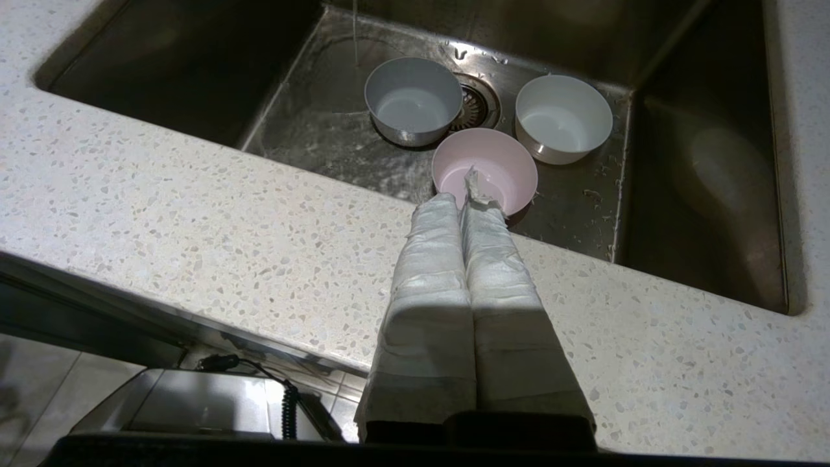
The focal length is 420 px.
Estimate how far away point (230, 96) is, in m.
0.49
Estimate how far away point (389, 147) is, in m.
0.55
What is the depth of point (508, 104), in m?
0.59
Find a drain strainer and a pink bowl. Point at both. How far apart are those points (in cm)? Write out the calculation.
Drain strainer: at (480, 112), depth ~ 57.7 cm
Pink bowl: at (482, 148), depth ~ 52.7 cm
Difference across the image ~ 6.0 cm
Depth difference = 57.7 - 52.7 = 5.0 cm
Distance = sqrt(difference across the image**2 + depth difference**2) = sqrt(6.0**2 + 5.0**2) = 7.8 cm
